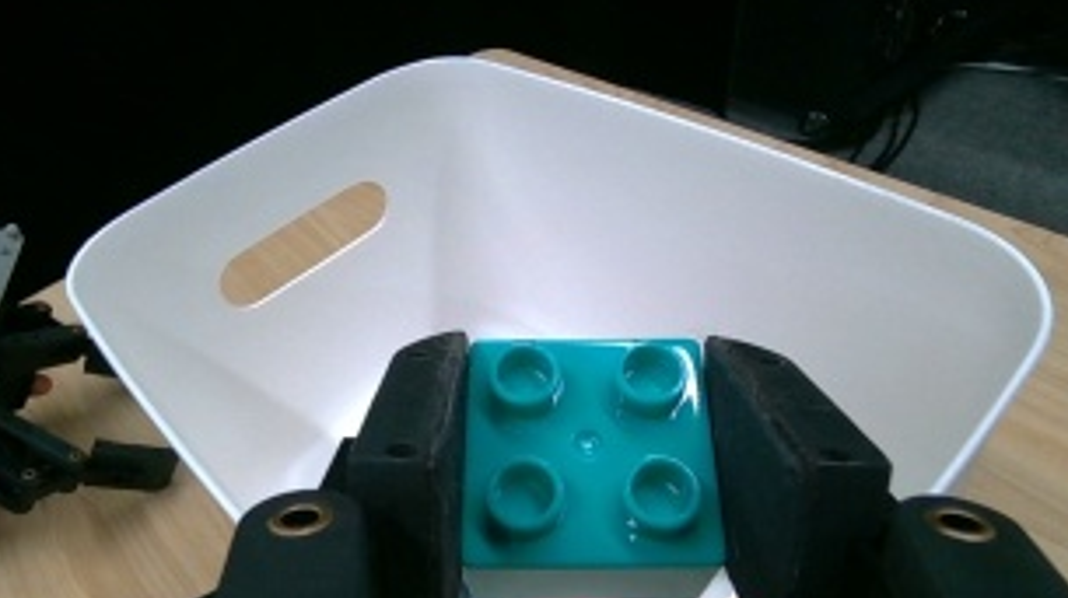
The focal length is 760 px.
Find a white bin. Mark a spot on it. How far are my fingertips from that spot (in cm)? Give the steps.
Where the fingertips would meet: at (583, 418), depth ~ 11.2 cm
White bin: at (590, 222), depth ~ 31.6 cm
Forward = object depth - fingertip depth = 31.6 - 11.2 = 20.4 cm
Right of the fingertips ~ 1.9 cm
Down from the fingertips ~ -6.9 cm
Total distance = sqrt(forward**2 + right**2 + down**2) = sqrt(20.4**2 + 1.9**2 + (-6.9)**2) = 21.6 cm
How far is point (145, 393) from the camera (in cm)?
20.3
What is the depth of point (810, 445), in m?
0.076
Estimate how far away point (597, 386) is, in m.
0.111
